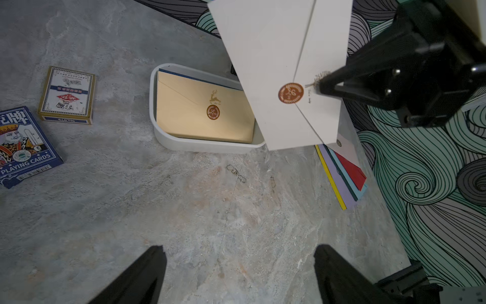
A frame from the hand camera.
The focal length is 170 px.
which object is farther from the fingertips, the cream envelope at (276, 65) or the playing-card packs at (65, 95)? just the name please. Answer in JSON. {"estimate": "playing-card packs"}
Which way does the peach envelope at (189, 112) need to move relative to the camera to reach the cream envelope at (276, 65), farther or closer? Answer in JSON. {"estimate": "closer"}
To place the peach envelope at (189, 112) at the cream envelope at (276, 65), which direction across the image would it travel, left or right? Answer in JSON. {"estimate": "right"}
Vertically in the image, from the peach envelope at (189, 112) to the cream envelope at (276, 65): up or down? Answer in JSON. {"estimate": "up"}
